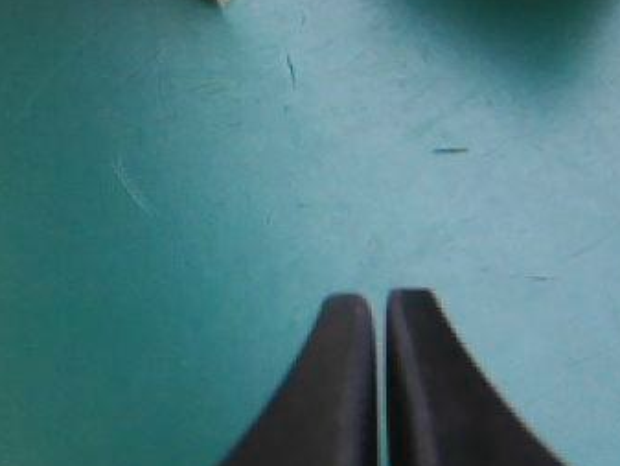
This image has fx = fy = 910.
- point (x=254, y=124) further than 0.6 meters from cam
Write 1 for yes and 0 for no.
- 0
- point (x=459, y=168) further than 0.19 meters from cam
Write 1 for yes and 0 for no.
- 1
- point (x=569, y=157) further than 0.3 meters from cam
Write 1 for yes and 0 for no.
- 0
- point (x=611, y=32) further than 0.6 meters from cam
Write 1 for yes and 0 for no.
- 0
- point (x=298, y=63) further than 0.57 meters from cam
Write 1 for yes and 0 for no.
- 0
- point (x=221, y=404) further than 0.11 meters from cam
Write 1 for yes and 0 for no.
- 1
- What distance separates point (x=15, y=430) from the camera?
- roughly 0.24 meters
